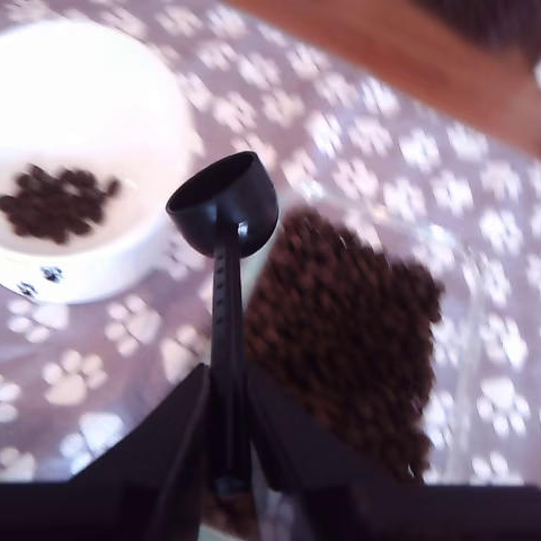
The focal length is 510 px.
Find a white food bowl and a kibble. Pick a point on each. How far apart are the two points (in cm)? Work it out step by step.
White food bowl: at (55, 95), depth: about 27.7 cm
Kibble: at (50, 207), depth: about 27.2 cm
Offset across the image: about 6.2 cm
Depth offset = 27.7 - 27.2 = 0.5 cm
Distance = sqrt(offset across the image^2 + depth offset^2) = sqrt(6.2^2 + 0.5^2) = 6.2 cm
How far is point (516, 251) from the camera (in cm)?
35.3
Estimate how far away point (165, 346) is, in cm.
28.1
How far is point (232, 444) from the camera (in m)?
0.104
